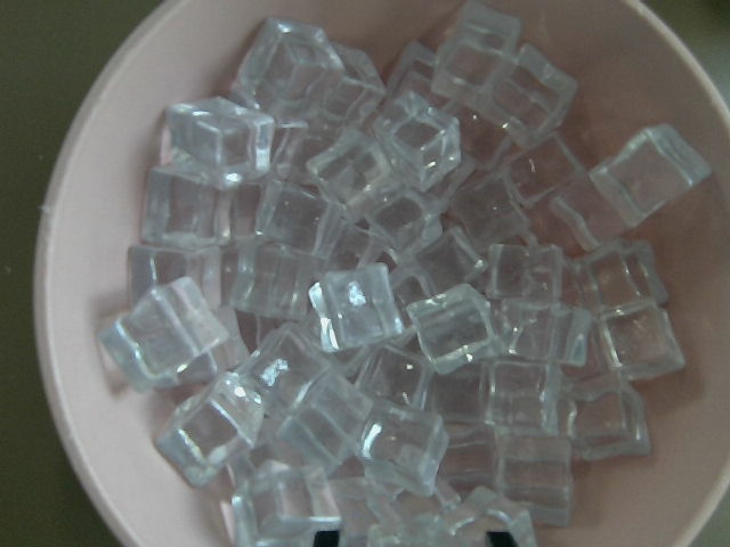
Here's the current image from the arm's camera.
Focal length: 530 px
Prompt: What distance separates the spot at pixel column 485, row 234 from the camera in inches?
Response: Roughly 7.9 inches.

Prompt: How much further from the lens than the spot at pixel column 105, row 81 is the spot at pixel column 181, row 215 in inches?
Response: 1.4 inches, approximately.

Prompt: Find the distance between the spot at pixel column 689, row 87 and the camera. (Unit: inches)
Response: Close to 6.2 inches.

Prompt: Give me the depth of the spot at pixel column 496, row 442. (Unit: inches)
Response: Close to 7.5 inches.

Prompt: Please tell me the depth of the spot at pixel column 418, row 141 as seen from the camera. (Unit: inches)
Response: Looks like 7.3 inches.

Prompt: From this vantage point, how far off is the spot at pixel column 353, row 124 in inches?
Response: About 7.2 inches from the camera.

Prompt: Taking depth into account, what's the distance between the spot at pixel column 485, row 234 and the spot at pixel column 418, row 141 in inches?
Response: Around 1.7 inches, point to point.

Prompt: Estimate, in the real 3D scene, the distance from the spot at pixel column 353, row 124 to the spot at pixel column 496, row 442. (Unit: inches)
Response: The distance is about 4.9 inches.

